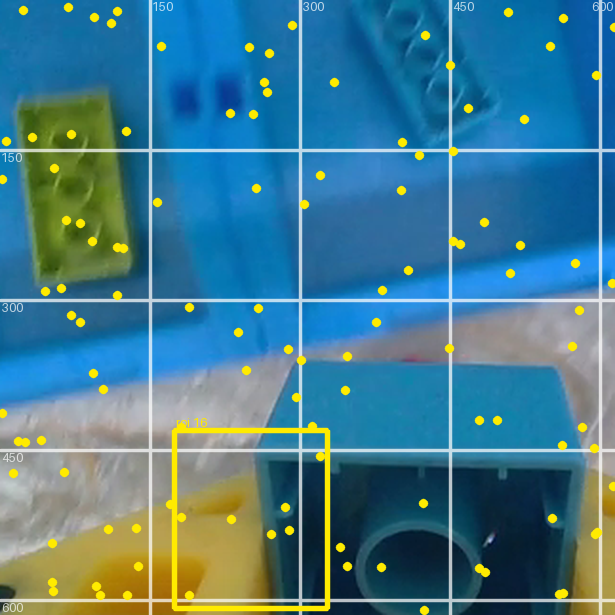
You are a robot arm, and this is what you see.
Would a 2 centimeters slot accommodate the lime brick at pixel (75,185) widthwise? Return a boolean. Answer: False
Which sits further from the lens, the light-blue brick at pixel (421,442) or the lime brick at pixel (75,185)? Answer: lime brick
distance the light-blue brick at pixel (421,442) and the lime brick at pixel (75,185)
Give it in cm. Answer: 22.5
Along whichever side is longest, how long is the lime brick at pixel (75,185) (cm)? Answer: 6.5
